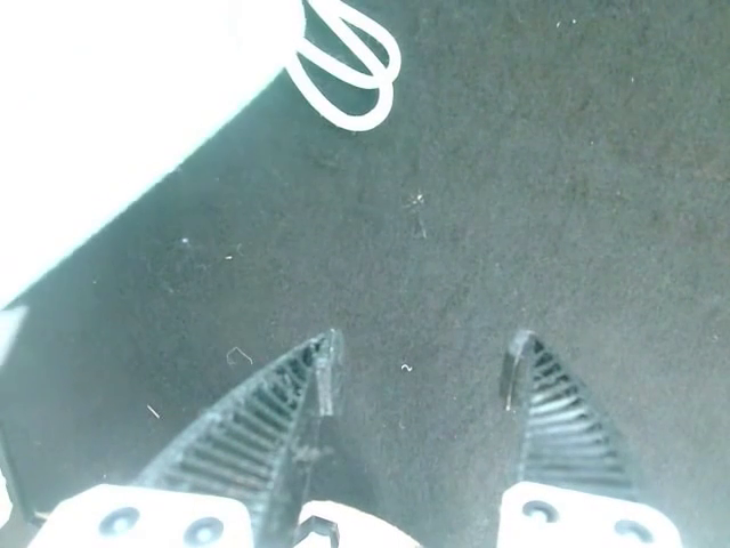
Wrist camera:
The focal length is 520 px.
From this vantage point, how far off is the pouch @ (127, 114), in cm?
Around 23.3 cm.

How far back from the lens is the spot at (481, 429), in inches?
Around 9.7 in.

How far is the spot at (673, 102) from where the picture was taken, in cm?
Around 22.6 cm.

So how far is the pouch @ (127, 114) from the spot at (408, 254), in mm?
Around 141 mm.

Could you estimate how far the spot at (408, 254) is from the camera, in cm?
Around 23.8 cm.

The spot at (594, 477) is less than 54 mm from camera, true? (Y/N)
N.

